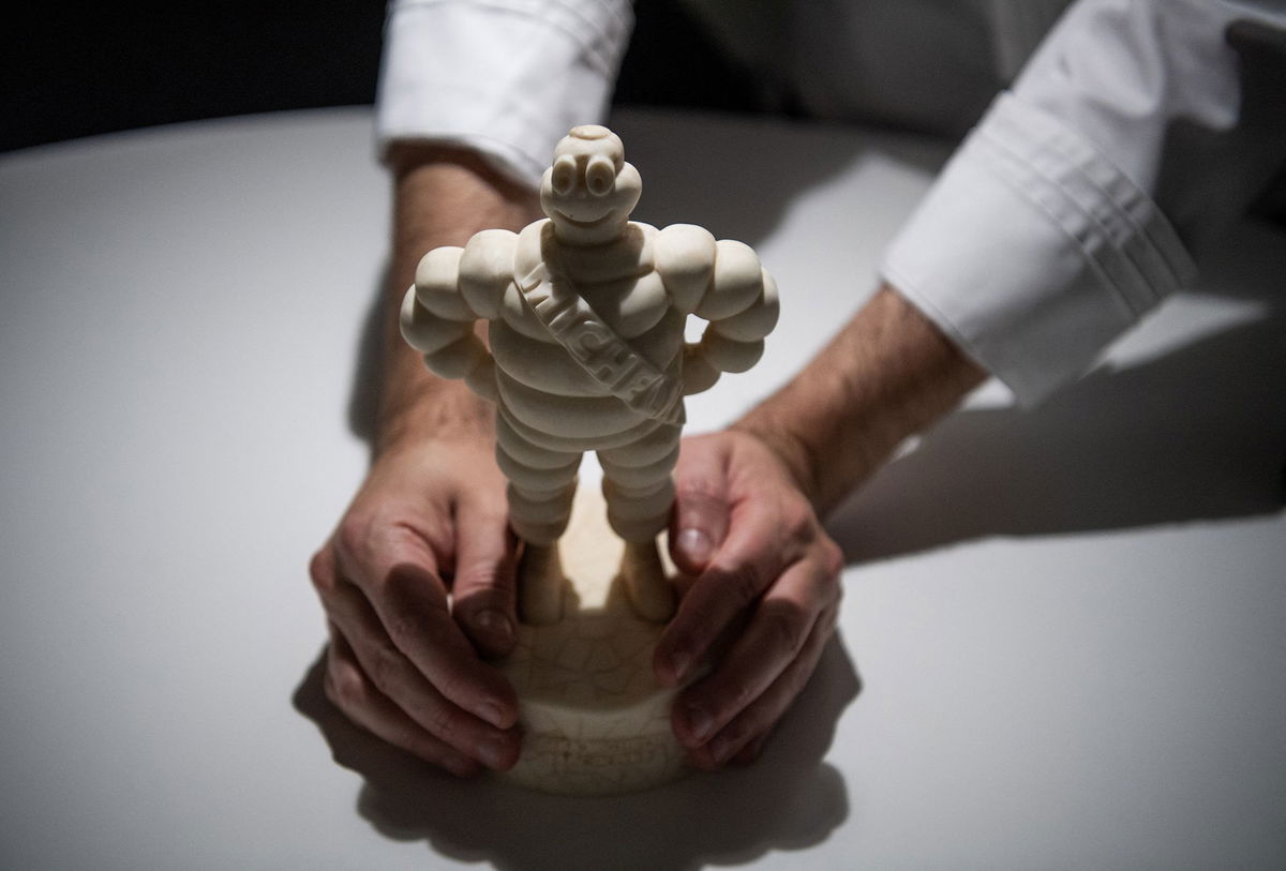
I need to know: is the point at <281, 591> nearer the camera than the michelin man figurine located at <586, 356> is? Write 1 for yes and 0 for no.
0

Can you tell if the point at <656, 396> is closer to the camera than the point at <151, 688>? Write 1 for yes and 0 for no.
1

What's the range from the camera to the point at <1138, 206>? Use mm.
Around 1034 mm.

